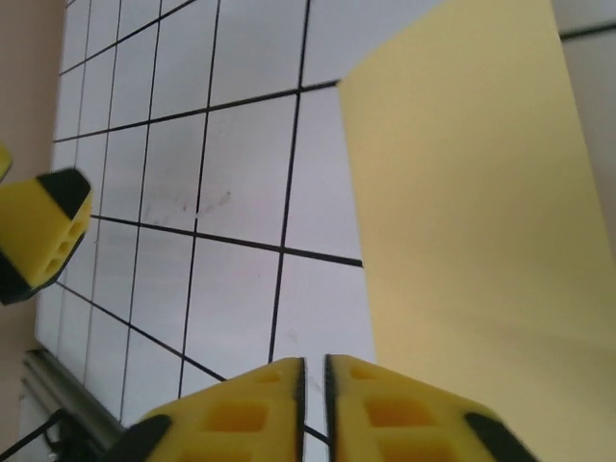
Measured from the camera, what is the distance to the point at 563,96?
0.144m

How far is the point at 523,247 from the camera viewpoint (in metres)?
0.150

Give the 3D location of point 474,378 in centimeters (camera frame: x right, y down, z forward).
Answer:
(7.1, 6.1, 16.0)

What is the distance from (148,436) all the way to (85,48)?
0.588 m

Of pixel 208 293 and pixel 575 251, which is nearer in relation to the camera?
pixel 575 251

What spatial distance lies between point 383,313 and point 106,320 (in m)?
0.343

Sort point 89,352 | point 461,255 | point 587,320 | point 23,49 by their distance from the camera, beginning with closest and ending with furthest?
point 587,320 → point 461,255 → point 89,352 → point 23,49

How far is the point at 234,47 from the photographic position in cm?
28.4

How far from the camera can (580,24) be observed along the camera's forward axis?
0.142 metres

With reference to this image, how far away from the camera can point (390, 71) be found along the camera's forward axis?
19.5 centimetres

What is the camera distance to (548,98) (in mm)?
147

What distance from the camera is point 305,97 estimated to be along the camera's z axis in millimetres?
233

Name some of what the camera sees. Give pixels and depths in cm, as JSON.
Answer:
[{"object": "paper", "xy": [472, 192], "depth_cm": 16.4}]

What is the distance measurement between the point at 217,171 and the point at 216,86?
2.71 inches

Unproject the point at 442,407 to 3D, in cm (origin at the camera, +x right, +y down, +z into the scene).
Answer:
(2.3, 2.9, 6.4)

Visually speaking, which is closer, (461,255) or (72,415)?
(461,255)

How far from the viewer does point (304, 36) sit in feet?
0.775

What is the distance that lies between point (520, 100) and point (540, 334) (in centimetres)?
9.3
